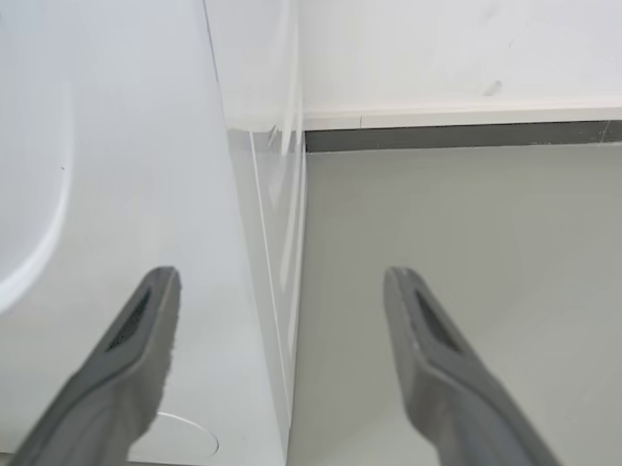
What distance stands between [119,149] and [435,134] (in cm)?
74.4

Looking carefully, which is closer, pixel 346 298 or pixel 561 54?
pixel 346 298

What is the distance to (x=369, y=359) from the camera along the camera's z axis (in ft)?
1.99

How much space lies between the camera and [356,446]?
52.8 cm

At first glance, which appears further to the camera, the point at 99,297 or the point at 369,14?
the point at 369,14

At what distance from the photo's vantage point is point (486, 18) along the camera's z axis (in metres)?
0.78

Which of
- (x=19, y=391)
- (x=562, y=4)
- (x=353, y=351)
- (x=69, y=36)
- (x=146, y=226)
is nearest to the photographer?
(x=69, y=36)

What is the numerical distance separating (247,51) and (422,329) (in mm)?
240

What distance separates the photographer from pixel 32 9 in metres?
0.21

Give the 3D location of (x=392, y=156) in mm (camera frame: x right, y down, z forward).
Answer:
(140, -135, 918)

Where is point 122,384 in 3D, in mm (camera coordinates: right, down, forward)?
(-30, 24, 78)

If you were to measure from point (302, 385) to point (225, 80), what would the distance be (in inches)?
16.85

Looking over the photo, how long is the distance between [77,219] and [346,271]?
1.590 feet

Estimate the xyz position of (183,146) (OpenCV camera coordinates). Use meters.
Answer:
(-0.060, -0.041, 0.239)

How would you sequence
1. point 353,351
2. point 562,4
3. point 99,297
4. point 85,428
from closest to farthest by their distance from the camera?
point 85,428, point 99,297, point 353,351, point 562,4

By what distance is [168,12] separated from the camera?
0.648 ft

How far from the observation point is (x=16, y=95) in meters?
0.24

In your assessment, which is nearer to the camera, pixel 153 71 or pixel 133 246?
pixel 153 71

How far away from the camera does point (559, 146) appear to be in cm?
90.0

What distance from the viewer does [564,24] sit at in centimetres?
77.8

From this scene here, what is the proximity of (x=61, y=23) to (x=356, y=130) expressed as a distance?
742 mm

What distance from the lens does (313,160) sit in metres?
0.93

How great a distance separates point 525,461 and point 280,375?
0.37 m
